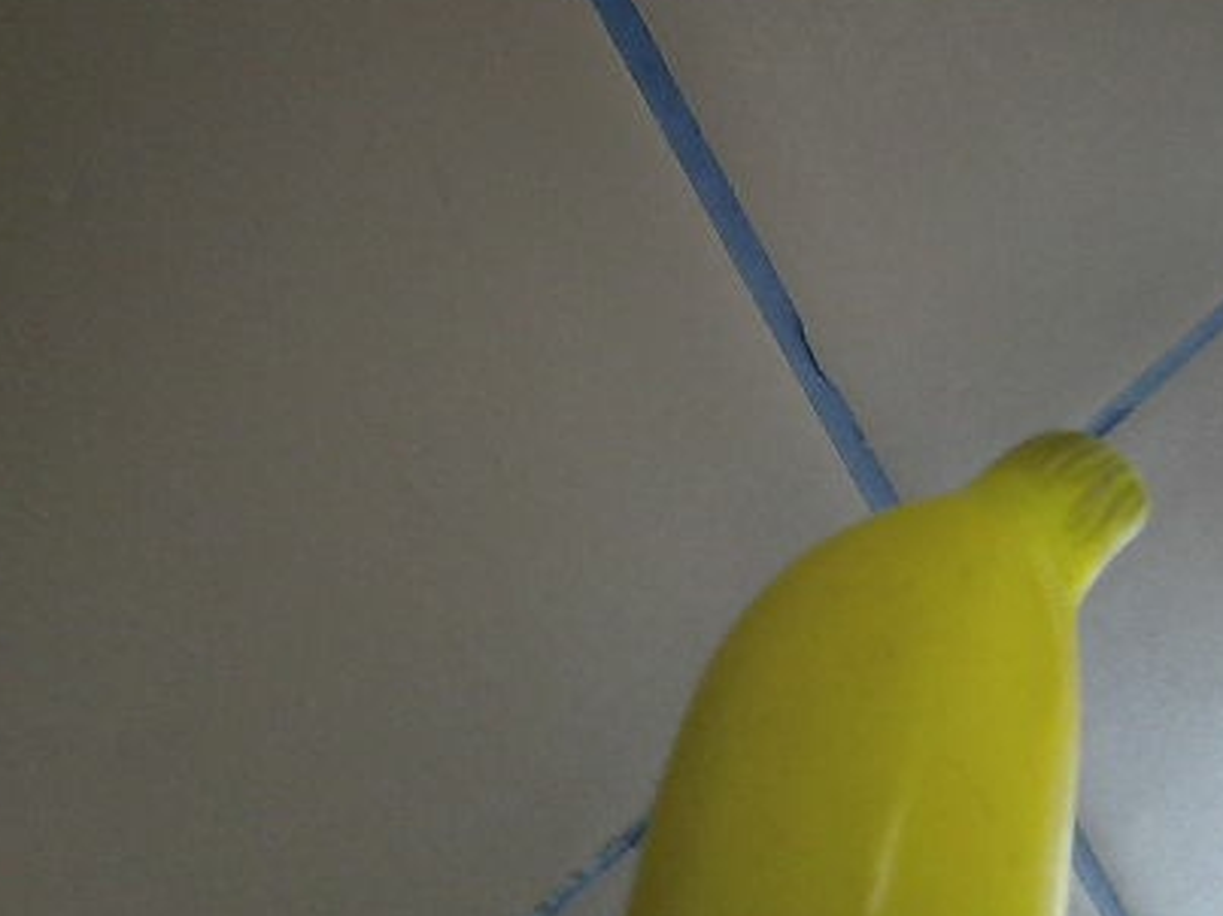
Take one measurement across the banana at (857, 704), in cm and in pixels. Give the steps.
Real size ~ 4.4 cm
Opposite edges: (705, 677), (1075, 745)
Apparent size = sqrt((1075 - 705)**2 + (745 - 677)**2) = 376 px
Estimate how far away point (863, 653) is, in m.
0.160
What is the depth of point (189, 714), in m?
0.366
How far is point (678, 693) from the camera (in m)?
0.441
